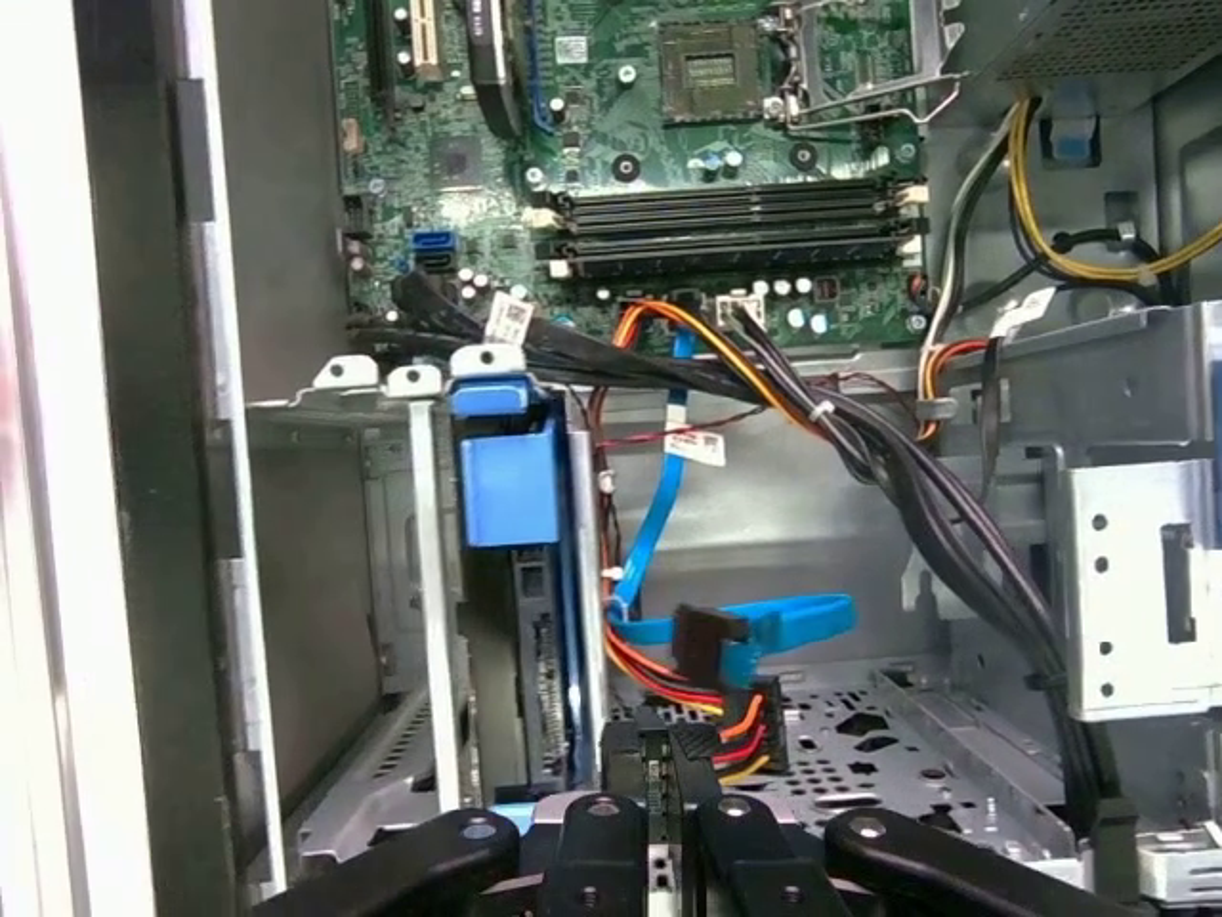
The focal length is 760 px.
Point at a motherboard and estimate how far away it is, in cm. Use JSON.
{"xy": [583, 157], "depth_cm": 31.9}
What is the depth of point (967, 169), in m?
0.33
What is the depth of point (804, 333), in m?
0.32
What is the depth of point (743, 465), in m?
0.34
